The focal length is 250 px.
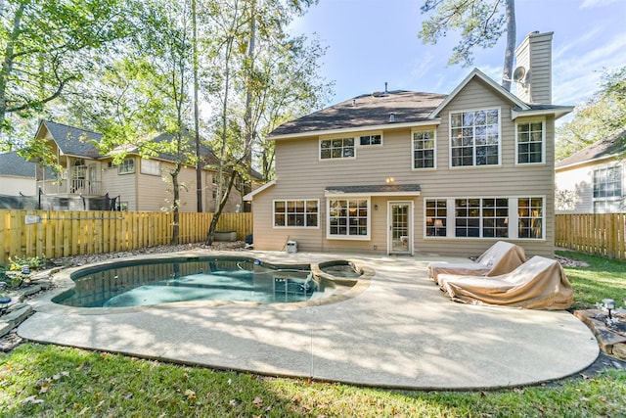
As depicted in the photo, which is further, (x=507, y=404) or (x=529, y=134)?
(x=529, y=134)

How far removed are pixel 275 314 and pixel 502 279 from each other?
15.1ft

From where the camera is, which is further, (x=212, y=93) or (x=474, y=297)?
(x=212, y=93)

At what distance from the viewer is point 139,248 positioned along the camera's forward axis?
1189cm

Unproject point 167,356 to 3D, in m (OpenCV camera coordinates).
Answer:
(-1.65, 1.68, 2.88)

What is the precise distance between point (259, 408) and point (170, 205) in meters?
17.8

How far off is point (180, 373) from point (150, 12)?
13853 mm

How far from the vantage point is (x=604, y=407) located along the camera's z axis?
214 cm

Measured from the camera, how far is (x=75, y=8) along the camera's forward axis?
7715mm

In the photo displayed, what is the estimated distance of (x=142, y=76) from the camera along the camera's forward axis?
11.7 meters

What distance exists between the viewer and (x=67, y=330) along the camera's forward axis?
140 inches

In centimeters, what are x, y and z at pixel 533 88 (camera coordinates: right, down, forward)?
(798, -435, 916)

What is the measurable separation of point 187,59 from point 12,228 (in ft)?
30.9

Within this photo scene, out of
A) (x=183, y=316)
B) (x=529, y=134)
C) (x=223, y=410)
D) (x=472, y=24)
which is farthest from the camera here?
(x=472, y=24)

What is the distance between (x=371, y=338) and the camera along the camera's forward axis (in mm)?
3371

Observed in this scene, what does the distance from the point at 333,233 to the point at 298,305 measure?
6.46 metres

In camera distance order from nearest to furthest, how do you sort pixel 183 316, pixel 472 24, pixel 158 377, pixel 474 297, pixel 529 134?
1. pixel 158 377
2. pixel 183 316
3. pixel 474 297
4. pixel 529 134
5. pixel 472 24

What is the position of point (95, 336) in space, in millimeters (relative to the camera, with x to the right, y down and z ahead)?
(-2910, 1700, 3387)

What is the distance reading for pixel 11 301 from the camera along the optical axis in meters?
4.41

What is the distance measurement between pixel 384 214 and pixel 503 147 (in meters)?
4.80

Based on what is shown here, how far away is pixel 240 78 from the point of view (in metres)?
13.3

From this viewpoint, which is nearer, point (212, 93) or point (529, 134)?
point (529, 134)

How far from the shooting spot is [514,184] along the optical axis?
9.07m
